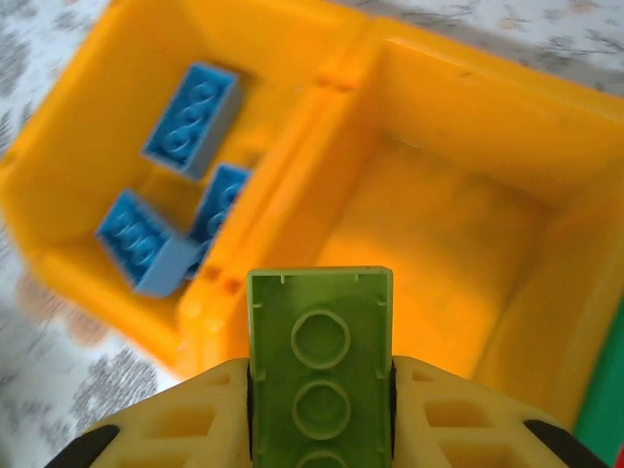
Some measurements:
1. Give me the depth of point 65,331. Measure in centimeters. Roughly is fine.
~23 cm
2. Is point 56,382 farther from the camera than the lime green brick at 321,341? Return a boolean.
true
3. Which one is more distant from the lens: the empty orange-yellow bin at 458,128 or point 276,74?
point 276,74
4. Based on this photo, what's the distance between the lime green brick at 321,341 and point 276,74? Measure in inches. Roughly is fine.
~7 in
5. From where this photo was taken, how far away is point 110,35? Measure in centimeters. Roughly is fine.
~17 cm
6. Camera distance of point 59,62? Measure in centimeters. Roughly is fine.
~28 cm
